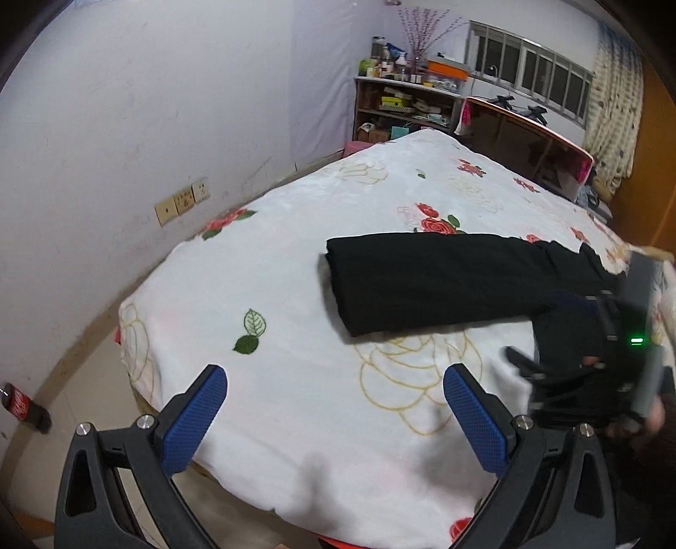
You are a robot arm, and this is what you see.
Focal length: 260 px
The wooden desk at (524, 139) sits 118 centimeters from the camera.
Of the bed at (262, 262) and the cluttered shelf at (402, 105), the camera is closer to the bed.
The camera depth at the floral blanket at (372, 198) is 47 centimeters.
The distance between the lens and the cuff at (338, 278) is 29 centimeters.
Looking at the black coat at (444, 283) and the point at (239, 153), the one further back is the point at (239, 153).
From where the picture was taken, the point at (330, 176) is about 48 centimeters away.
